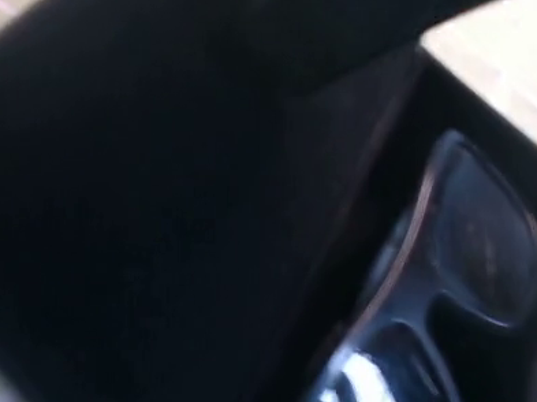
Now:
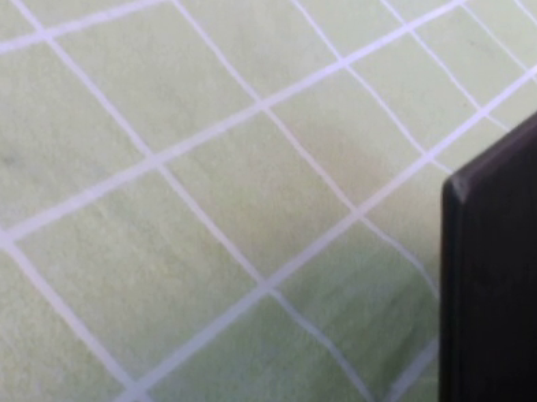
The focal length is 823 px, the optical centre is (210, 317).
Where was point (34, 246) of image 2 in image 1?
out of view
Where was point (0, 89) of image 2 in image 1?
out of view
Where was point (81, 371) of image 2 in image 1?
out of view
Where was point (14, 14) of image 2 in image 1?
out of view
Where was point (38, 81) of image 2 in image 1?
out of view
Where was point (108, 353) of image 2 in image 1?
out of view
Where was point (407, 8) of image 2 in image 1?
out of view
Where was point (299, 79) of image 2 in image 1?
out of view
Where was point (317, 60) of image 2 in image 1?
out of view
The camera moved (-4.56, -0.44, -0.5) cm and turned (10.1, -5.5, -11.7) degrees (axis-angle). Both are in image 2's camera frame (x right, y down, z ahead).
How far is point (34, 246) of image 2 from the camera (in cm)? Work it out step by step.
In image 1: out of view, so can't triangulate
Estimated depth ≈ 16.6 cm
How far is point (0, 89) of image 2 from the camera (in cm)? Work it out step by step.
In image 1: out of view, so can't triangulate
Estimated depth ≈ 18.1 cm
